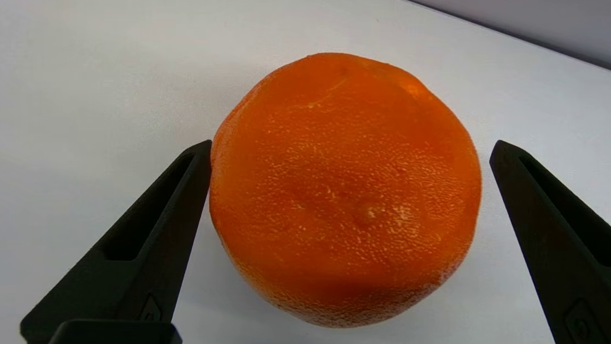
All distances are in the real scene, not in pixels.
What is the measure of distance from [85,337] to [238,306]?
141mm

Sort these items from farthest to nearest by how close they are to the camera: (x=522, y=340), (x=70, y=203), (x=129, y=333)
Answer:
(x=522, y=340) → (x=70, y=203) → (x=129, y=333)

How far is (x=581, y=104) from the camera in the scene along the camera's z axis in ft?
0.85

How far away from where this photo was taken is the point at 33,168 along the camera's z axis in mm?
166

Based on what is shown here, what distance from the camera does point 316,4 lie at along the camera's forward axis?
21.8 centimetres

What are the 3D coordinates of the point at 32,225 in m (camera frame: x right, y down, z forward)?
(-0.134, 0.026, 0.163)

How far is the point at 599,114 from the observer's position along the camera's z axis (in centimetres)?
26.3

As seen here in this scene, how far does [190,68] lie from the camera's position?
19.5 cm

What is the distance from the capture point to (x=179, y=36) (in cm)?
19.5

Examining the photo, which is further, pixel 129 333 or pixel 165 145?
pixel 165 145

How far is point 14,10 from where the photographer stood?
0.565 feet

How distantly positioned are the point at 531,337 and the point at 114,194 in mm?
275

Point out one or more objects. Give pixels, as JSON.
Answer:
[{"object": "orange", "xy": [346, 187]}]

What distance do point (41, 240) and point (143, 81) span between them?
9.5cm

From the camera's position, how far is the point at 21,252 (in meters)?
0.16

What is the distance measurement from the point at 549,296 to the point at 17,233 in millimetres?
217

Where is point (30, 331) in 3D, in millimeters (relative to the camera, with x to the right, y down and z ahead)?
(-51, 30, 61)
